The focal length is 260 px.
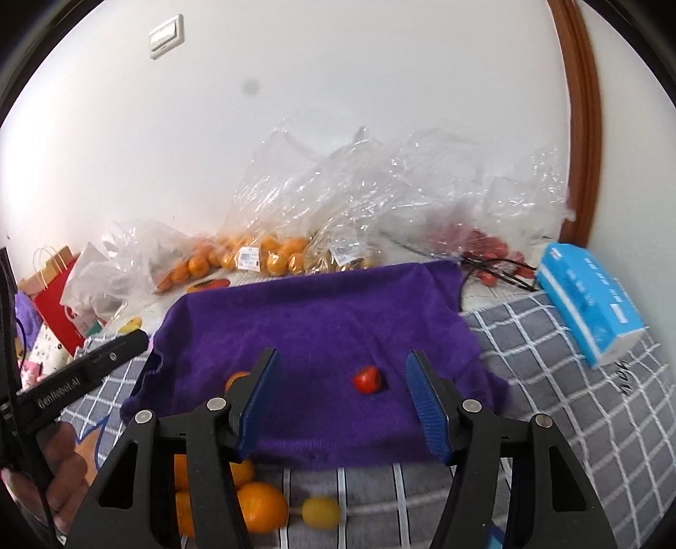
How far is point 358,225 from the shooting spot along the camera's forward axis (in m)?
0.34

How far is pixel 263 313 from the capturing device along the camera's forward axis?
315 mm

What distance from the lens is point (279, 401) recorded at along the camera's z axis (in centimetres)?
21.4

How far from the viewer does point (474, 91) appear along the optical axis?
30.3 centimetres

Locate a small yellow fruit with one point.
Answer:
(320, 512)

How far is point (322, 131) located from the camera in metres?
0.37

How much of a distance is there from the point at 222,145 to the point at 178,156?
10.4cm

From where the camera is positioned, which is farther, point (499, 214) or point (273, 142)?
point (499, 214)

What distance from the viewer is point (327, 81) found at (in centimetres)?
31.9

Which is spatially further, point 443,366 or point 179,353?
point 179,353

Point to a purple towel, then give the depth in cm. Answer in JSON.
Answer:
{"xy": [312, 320], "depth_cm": 29.7}

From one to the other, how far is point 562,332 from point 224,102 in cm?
59.3

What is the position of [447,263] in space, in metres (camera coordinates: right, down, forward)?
(0.135, -0.032, 0.317)

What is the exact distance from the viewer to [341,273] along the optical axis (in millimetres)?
315

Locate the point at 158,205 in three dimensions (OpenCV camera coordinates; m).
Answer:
(-0.401, -0.180, 0.441)

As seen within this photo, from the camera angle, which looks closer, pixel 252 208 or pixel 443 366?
pixel 443 366

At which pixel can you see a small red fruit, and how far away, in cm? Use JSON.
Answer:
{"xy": [367, 380], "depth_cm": 20.3}

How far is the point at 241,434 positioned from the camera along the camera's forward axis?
0.200ft

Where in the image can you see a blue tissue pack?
(592, 295)

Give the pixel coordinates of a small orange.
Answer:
(230,380)

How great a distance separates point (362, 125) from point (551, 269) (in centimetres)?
35.0

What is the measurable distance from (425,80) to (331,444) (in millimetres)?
488
